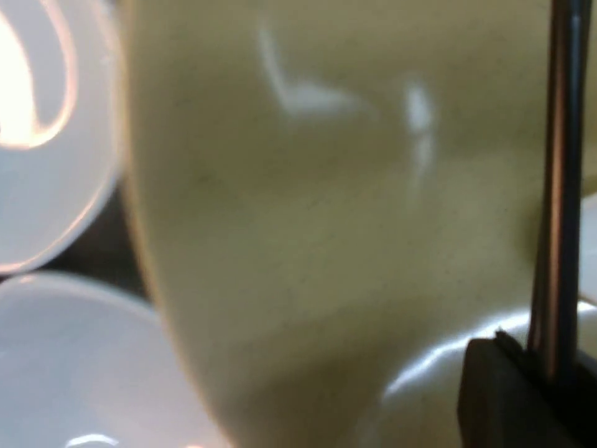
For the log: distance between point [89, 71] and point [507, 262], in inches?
5.4 inches.
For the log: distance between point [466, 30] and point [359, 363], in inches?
3.2 inches.
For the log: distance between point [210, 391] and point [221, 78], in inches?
2.6 inches.
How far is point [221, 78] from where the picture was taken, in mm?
101 millimeters.
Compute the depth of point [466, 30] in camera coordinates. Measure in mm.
123 millimeters.
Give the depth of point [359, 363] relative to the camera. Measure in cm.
14.2 centimeters.
